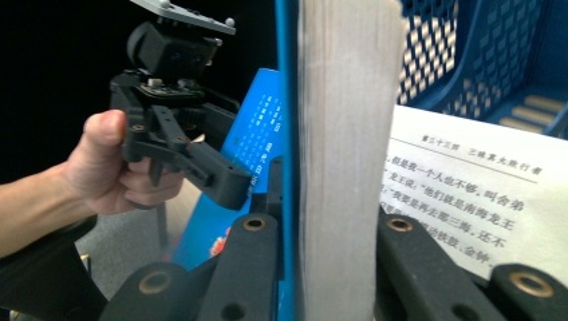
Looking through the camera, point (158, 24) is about 19.7 centimeters away.
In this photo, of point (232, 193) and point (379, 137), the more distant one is point (232, 193).
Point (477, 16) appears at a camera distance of 23.8 centimeters.
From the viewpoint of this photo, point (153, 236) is 143.6 centimeters away.
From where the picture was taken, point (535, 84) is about 33.7 centimeters away.
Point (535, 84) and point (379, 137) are 39.4 centimeters apart.
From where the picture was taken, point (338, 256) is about 6.9 centimeters away.
